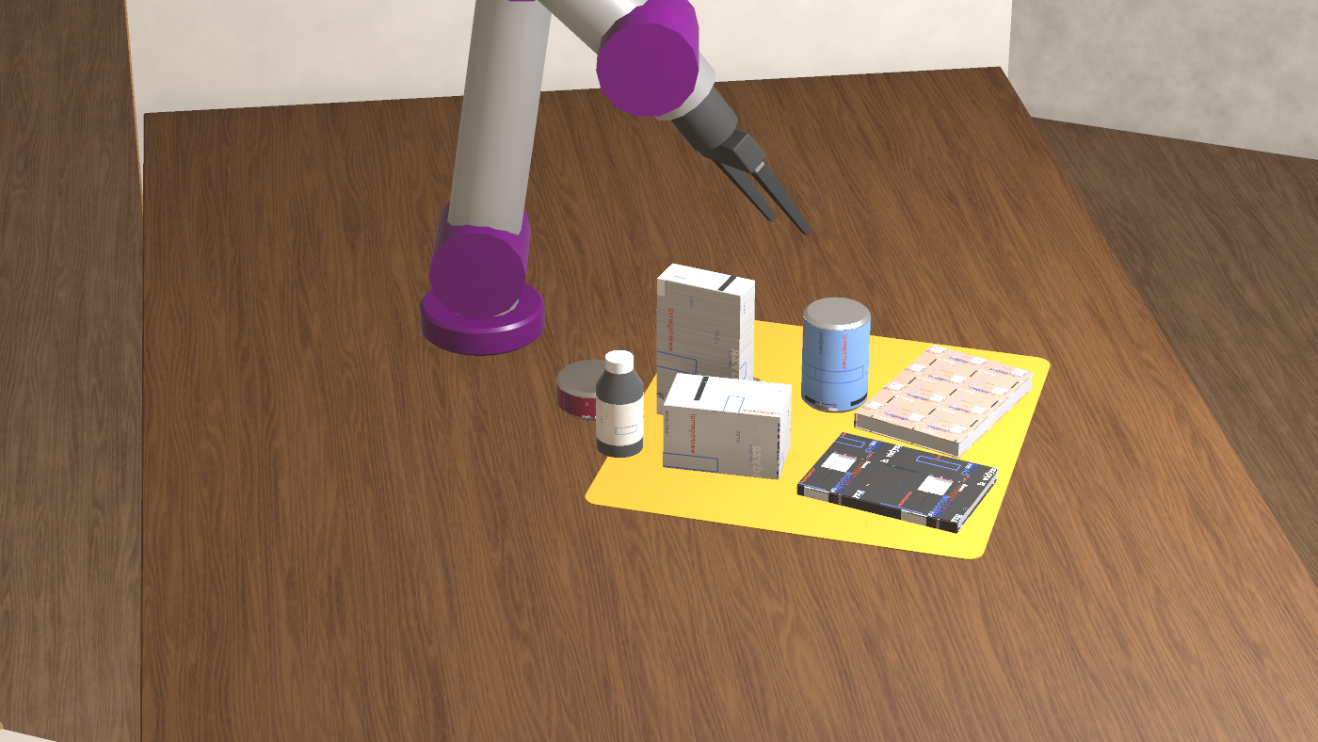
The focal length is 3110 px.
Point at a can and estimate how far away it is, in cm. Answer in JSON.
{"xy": [835, 355], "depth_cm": 340.5}
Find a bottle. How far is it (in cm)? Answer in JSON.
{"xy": [619, 407], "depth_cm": 332.7}
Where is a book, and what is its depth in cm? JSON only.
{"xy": [944, 400], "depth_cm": 343.1}
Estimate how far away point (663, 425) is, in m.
3.314
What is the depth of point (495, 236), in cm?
350.1
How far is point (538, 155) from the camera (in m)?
4.044
